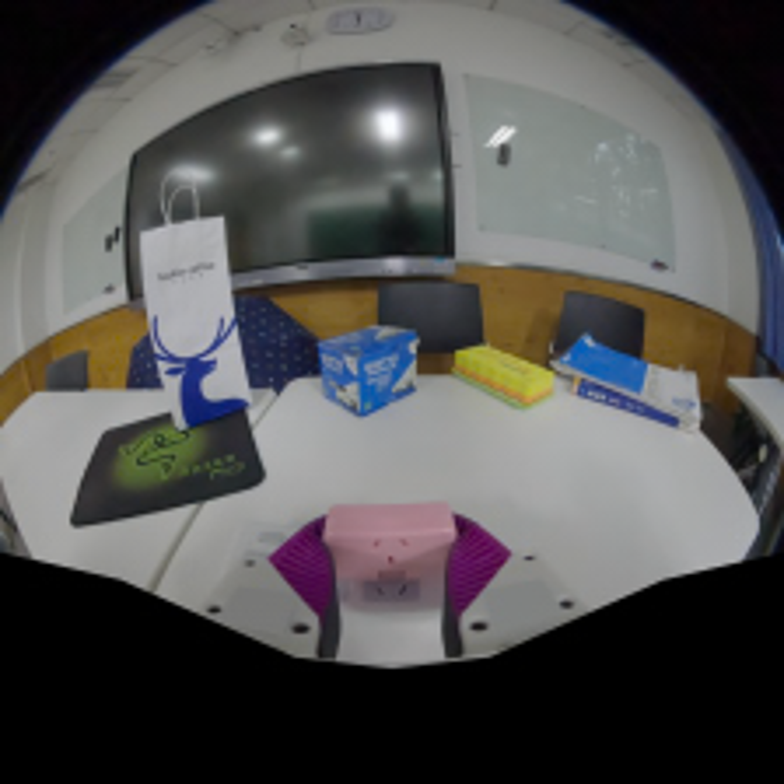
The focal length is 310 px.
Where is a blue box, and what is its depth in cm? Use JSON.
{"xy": [362, 372], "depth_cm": 38.1}
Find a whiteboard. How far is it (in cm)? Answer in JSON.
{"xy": [575, 176], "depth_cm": 105.8}
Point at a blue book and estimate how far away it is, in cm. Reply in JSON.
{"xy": [582, 386], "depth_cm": 43.0}
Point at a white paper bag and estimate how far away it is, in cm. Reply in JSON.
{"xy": [190, 320], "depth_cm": 33.4}
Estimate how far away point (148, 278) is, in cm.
27.7
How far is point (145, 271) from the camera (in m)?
0.270
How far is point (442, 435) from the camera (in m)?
0.364
